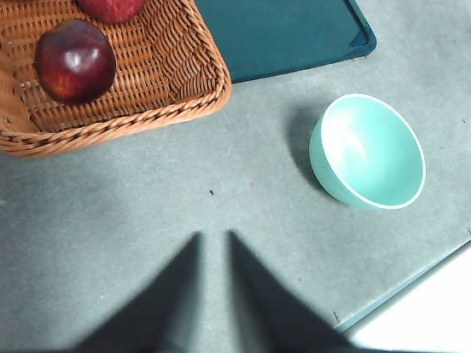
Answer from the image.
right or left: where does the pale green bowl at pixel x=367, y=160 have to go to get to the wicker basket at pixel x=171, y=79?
Left.
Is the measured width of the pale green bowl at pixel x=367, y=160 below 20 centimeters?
Yes.
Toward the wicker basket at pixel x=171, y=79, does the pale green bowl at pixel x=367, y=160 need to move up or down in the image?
Up.
